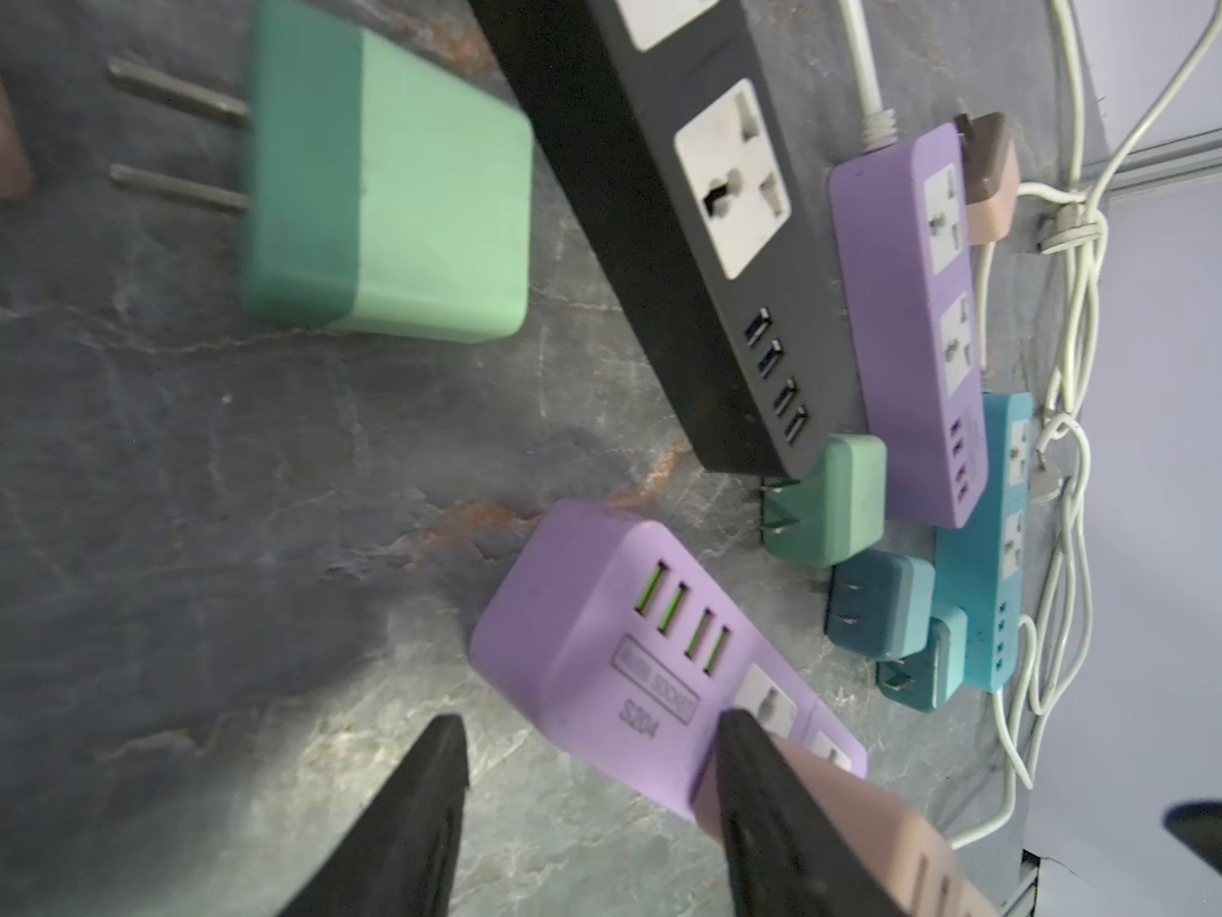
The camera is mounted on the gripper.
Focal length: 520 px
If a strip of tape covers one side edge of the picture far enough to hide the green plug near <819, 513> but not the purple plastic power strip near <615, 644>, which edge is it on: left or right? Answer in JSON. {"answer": "right"}
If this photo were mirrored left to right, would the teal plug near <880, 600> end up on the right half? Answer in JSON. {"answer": "no"}
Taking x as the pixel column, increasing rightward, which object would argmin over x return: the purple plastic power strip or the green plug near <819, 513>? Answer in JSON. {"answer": "the purple plastic power strip"}
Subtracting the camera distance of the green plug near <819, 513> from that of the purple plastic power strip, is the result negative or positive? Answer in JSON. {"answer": "negative"}
